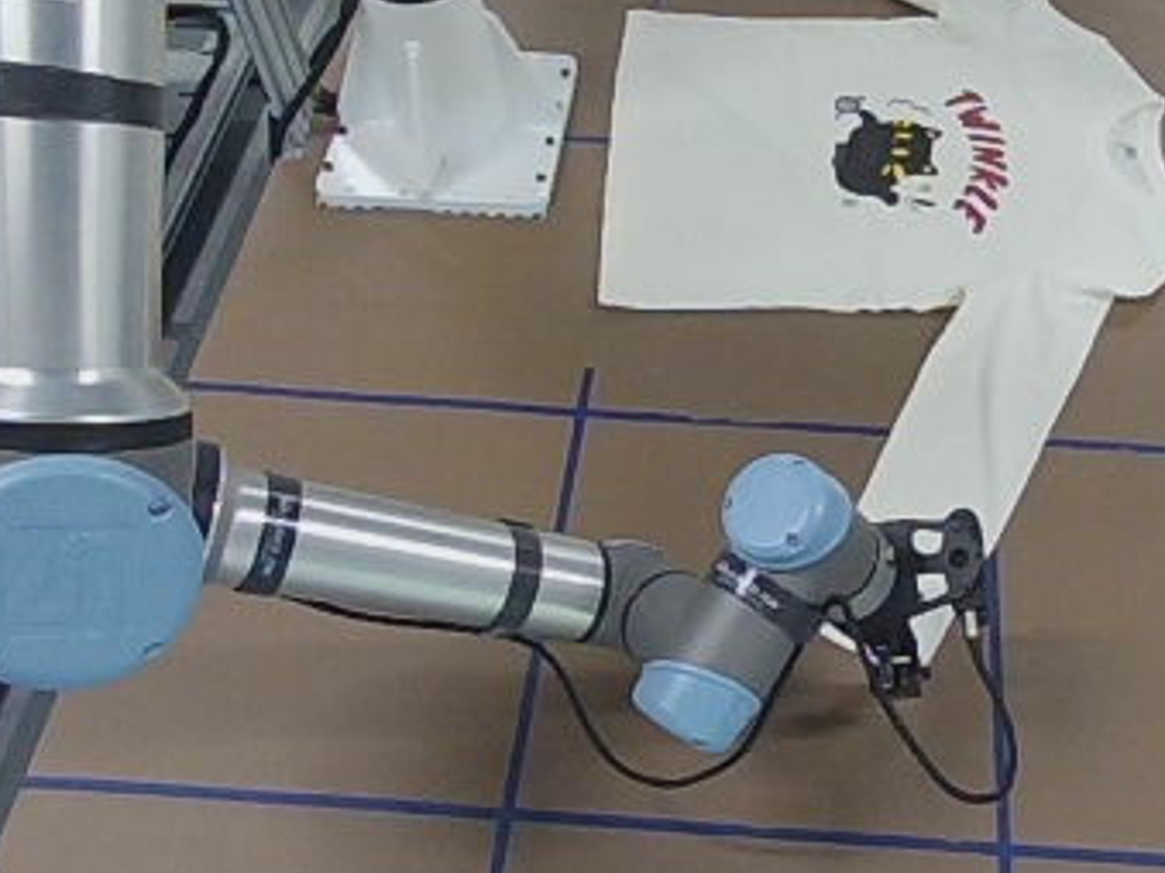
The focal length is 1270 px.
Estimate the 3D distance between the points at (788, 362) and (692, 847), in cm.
50.4
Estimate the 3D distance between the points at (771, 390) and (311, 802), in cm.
56.7
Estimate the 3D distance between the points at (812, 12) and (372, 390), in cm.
76.9
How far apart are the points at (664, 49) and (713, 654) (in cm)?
99.4
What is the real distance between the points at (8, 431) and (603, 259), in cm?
84.9
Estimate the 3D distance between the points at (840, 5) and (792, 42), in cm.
9.9
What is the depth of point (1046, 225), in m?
1.402
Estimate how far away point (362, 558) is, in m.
0.802
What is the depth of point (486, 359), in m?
1.294
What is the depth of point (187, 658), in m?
1.104
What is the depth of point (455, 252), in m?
1.379
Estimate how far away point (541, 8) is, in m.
1.626
